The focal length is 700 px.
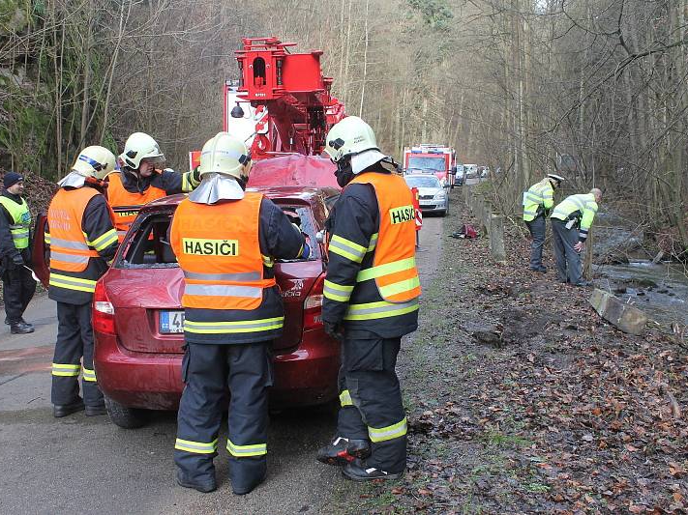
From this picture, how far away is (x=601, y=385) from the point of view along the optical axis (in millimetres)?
5545

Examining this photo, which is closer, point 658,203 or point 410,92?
point 658,203

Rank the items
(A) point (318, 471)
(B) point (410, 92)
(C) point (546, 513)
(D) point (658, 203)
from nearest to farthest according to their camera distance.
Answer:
(C) point (546, 513) < (A) point (318, 471) < (D) point (658, 203) < (B) point (410, 92)

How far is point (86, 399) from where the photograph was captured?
5.30 m

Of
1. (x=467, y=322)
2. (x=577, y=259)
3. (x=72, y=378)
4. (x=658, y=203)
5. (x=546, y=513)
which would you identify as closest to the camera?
(x=546, y=513)

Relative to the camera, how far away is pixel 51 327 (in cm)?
880

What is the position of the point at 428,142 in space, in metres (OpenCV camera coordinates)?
(7.07, -9.68, 58.46)

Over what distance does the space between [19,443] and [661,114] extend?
1249 centimetres

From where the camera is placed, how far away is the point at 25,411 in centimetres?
541

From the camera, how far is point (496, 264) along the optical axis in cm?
1337

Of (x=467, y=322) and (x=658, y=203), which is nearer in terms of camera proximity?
(x=467, y=322)

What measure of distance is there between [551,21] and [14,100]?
1160cm

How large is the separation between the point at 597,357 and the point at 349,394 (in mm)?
3362

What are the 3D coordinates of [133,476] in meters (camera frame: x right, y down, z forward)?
(-1.26, 1.31, 4.16)

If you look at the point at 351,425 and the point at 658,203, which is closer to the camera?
the point at 351,425

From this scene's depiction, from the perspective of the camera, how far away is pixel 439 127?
51401 mm

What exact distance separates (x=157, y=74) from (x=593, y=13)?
14.7 m

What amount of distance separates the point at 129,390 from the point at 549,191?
9974 millimetres

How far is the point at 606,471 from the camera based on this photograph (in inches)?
156

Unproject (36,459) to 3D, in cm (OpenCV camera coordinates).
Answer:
(-196, 129, 443)

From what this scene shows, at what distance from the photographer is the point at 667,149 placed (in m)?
15.2

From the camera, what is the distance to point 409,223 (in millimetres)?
4011

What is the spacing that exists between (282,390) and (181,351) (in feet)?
2.20
